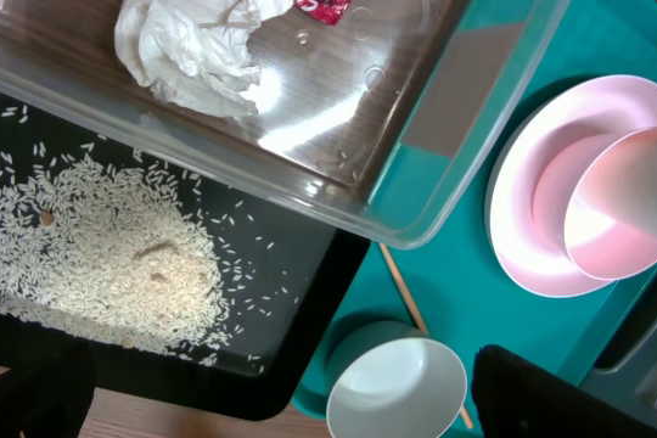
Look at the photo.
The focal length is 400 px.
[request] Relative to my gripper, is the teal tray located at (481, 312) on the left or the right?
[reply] right
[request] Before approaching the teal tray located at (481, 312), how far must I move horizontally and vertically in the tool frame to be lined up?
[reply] right 18.0 centimetres and down 16.4 centimetres
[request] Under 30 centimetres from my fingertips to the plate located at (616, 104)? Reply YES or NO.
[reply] NO
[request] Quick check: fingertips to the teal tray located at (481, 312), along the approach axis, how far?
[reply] about 21.9 centimetres
